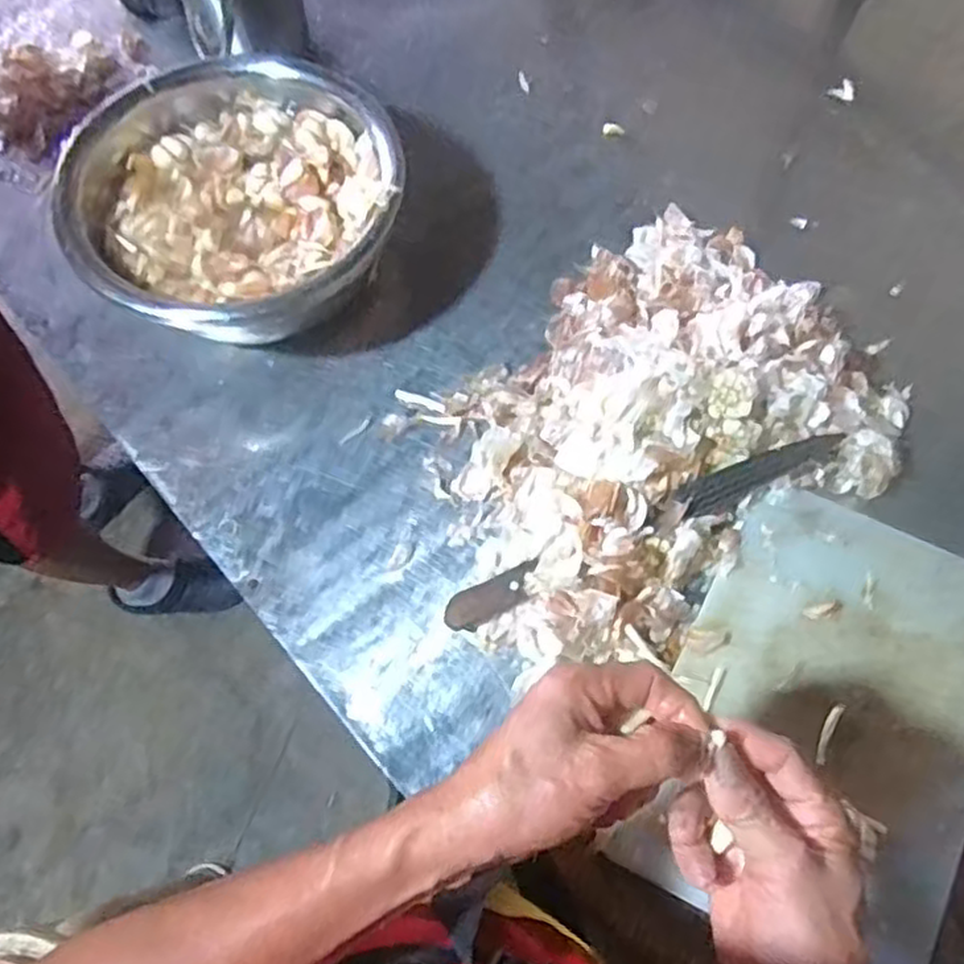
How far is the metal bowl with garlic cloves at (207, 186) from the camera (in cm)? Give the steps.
Endpoints: (49, 201), (401, 201)
Actual size ≈ 32.4 cm
Apparent size = 401 - 49 = 352 px
Focal length ≈ 790 px
Depth = focal length · actual size / apparent size = 790 · 32.4 / 352 = 72.7 cm
